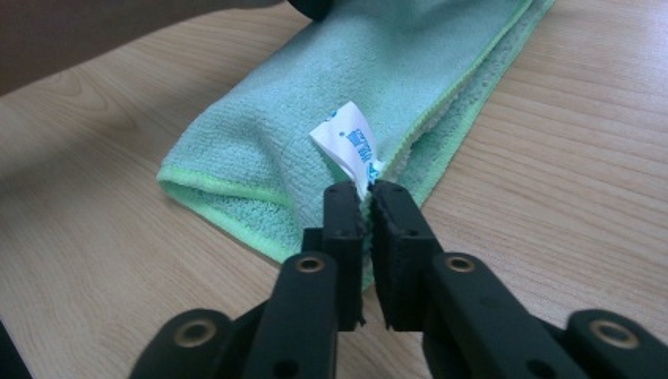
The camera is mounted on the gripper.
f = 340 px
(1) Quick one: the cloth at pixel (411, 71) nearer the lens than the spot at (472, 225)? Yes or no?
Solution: no
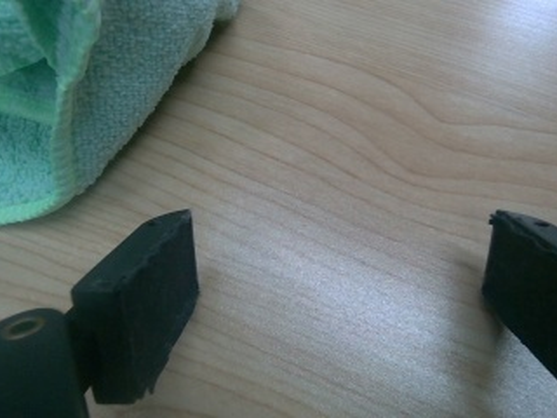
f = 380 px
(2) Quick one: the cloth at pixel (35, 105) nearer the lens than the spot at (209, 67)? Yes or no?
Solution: yes
